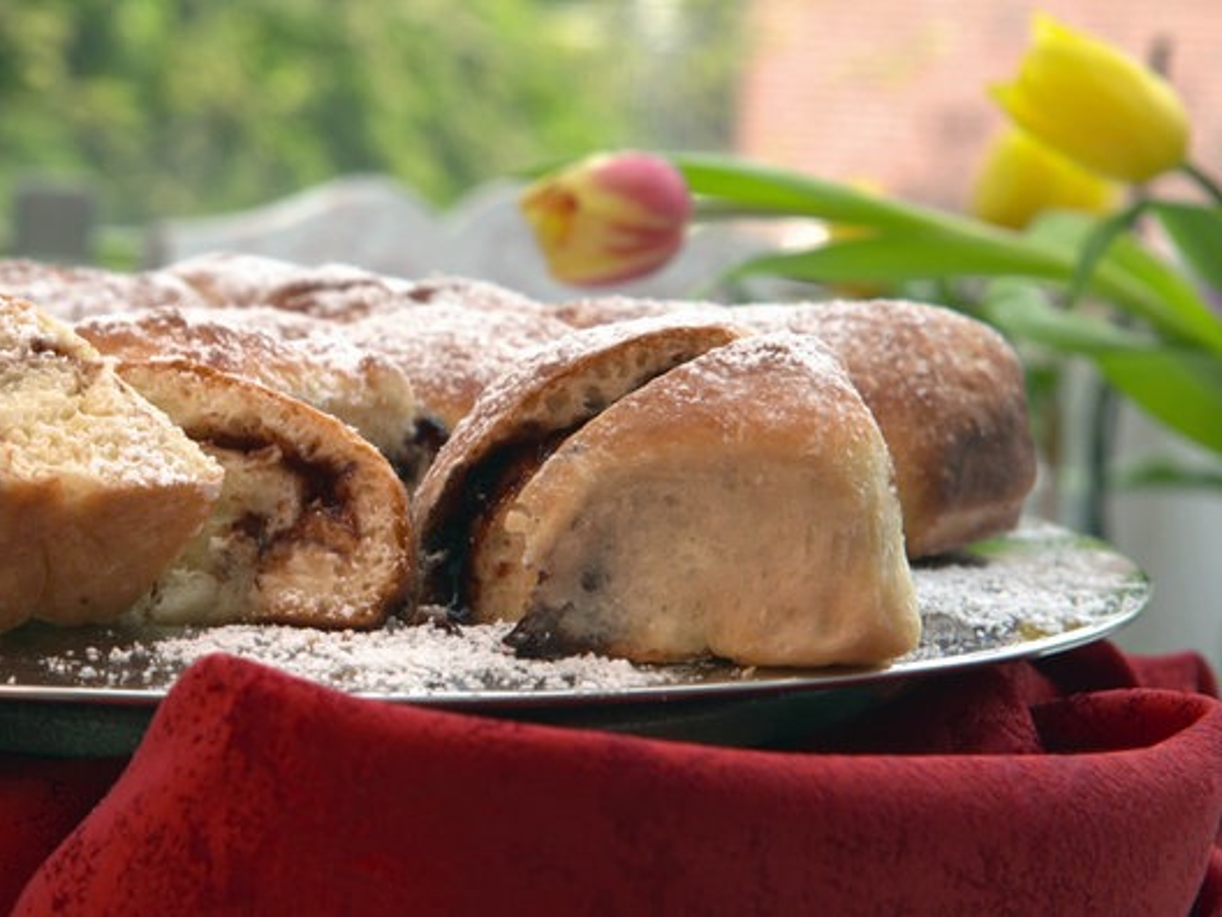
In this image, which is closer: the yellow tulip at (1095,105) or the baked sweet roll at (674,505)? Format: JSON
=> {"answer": "baked sweet roll"}
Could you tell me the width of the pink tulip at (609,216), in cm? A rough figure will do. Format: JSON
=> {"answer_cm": 3}
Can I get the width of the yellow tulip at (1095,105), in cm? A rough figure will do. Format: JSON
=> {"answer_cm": 3}
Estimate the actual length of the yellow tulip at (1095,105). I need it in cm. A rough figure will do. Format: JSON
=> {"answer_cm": 5}
